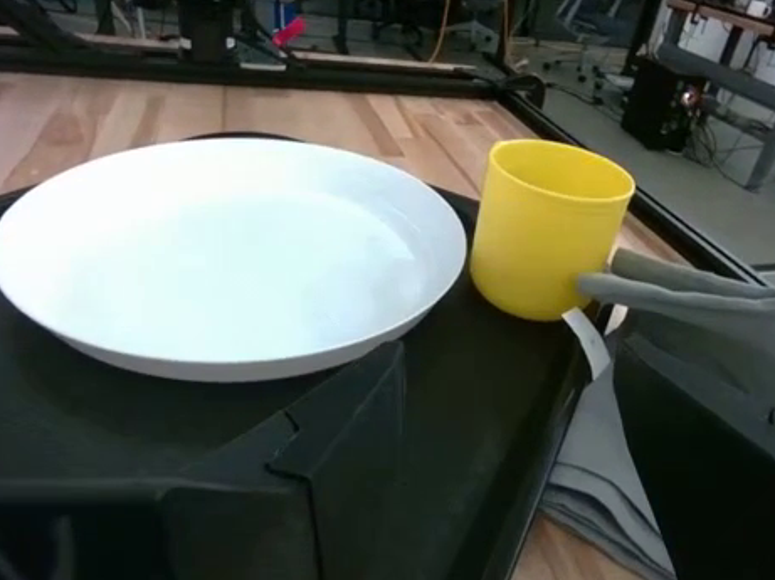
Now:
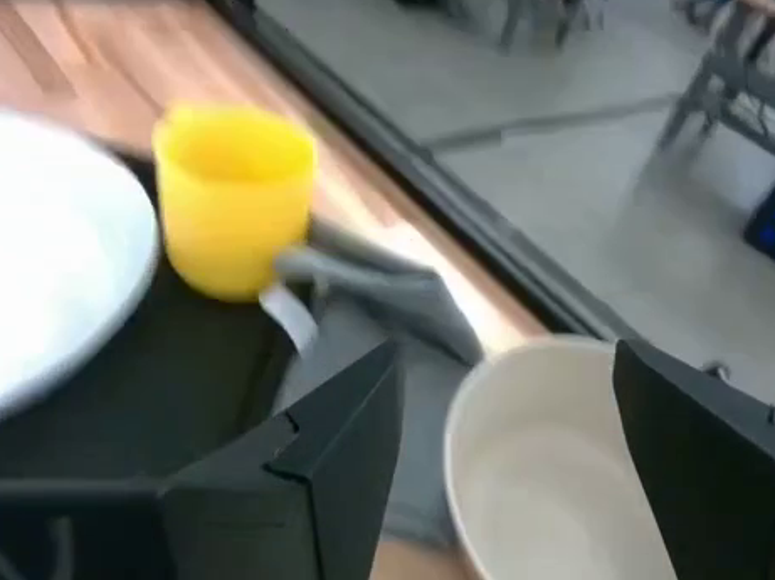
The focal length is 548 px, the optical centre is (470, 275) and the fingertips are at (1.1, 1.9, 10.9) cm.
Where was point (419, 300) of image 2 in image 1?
[751, 318]
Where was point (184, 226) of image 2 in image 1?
[493, 240]
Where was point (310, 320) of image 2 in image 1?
[604, 349]
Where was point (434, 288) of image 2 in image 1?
out of view
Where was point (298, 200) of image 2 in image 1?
[611, 220]
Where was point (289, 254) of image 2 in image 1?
[595, 275]
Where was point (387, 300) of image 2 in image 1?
[706, 319]
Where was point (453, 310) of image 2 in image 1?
out of view
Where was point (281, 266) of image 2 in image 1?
[585, 285]
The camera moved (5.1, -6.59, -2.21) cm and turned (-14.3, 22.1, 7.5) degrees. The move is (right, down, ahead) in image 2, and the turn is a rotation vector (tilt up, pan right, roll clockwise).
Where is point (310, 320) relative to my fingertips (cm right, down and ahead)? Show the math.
Same point in image 1: (604, 349)
Lens distortion: small
Corrected for the turn = (604, 349) rotated by (14.3, -22.1, -7.5) degrees = (388, 206)
Disparity in y = 206 - 320 = -114 px
Pixels from centre = 206 - 275 = -69 px
Depth = (focal length * move down - pixels from centre * move ahead) / disparity = (548 * (-6.59) - (-69) * (-2.21)) / (-114) = (-3611.32 - 152.49) / (-114) = -3763.81 / (-114) = 33.0 cm
Right of the camera = (x - centre x) * depth / focal length = (310 - 470) * 33.0 / 548 = -9.6 cm
Down from the camera = (y - centre y) * depth / focal length = (320 - 275) * 33.0 / 548 = 2.7 cm
From the fingertips = (right, down, depth) - fingertips = (-9.6, 2.7, 33.0) - (1.1, 1.9, 10.9) = (-10.7, 0.8, 22.1) cm
If I closed now, would that point be between the fingertips? no
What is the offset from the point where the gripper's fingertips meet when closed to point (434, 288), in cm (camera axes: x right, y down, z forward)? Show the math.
Same point in image 1: out of view, so can't triangulate
Depth: about 28.3 cm
Right of the camera = (x - centre x) * depth / focal length = (434 - 470) * 28.3 / 548 = -1.9 cm
Down from the camera = (y - centre y) * depth / focal length = (288 - 275) * 28.3 / 548 = 0.7 cm
From the fingertips = (right, down, depth) - fingertips = (-1.9, 0.7, 28.3) - (1.1, 1.9, 10.9) = (-3.0, -1.2, 17.4) cm
If I closed now, would that point be between the fingertips? no
